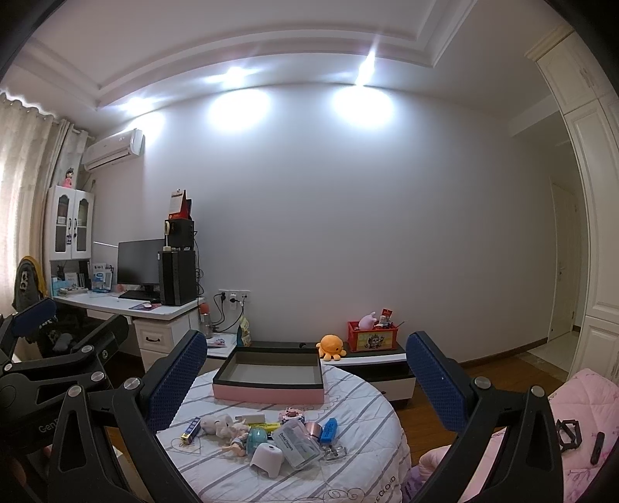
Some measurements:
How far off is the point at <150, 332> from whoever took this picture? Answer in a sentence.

The point at <150, 332> sits about 3.9 feet away.

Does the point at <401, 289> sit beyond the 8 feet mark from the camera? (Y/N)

N

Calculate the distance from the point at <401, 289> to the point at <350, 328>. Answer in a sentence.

It's about 1.6 feet.

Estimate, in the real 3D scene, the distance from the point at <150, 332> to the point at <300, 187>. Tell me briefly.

Looks like 4.7 feet.

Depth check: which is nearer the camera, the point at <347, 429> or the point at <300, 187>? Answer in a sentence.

That's the point at <347, 429>.

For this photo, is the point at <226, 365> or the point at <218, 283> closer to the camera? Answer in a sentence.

The point at <226, 365> is the nearer one.

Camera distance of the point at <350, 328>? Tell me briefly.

Estimated at 5.3 feet.

